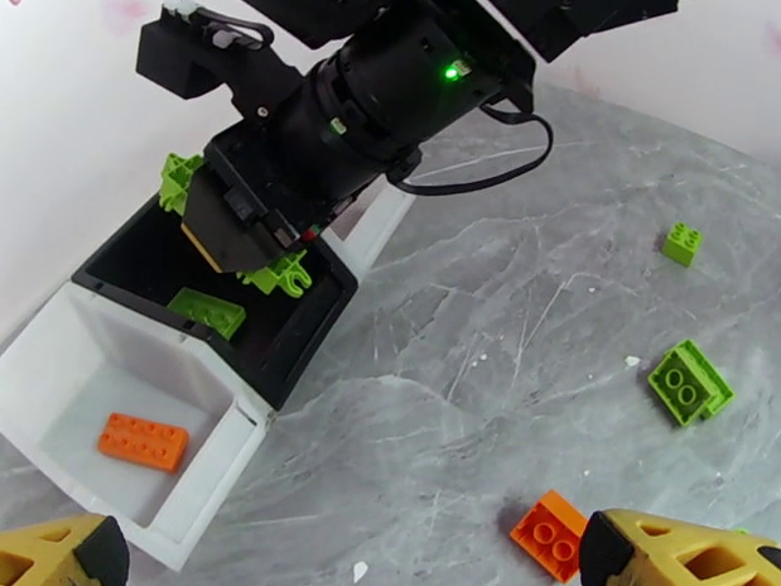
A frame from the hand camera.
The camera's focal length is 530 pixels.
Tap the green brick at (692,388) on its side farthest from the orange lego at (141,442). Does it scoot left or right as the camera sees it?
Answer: left
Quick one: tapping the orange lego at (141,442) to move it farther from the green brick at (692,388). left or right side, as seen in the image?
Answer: right
